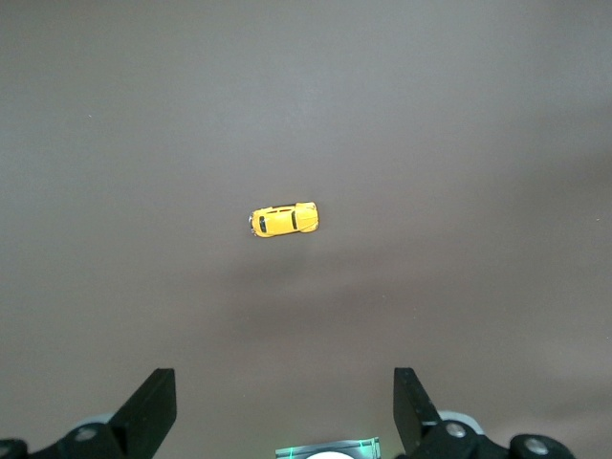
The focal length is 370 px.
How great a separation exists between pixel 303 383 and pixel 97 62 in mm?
626

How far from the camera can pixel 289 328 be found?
0.646 meters

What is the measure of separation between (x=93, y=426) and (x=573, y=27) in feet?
2.455

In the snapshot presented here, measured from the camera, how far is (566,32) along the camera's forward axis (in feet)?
1.844

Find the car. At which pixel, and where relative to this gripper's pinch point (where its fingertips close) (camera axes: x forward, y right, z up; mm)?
(283, 219), offset (416, -29, 84)

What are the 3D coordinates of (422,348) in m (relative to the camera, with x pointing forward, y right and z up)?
(0.656, 0.201, -0.204)

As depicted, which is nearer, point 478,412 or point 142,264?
point 142,264

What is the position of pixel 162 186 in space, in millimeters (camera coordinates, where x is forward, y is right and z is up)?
(597, -237, 76)

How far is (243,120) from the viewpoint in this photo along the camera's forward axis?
1.902 feet

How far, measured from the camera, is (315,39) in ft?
1.834

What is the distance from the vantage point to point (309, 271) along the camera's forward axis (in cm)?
62.8

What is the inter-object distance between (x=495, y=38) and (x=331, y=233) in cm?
39.3

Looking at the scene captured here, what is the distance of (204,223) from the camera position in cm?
61.0

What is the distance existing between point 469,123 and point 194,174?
1.466ft

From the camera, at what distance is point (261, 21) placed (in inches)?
21.77

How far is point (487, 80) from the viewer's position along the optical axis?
57.4cm

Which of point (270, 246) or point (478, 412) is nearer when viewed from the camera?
point (270, 246)
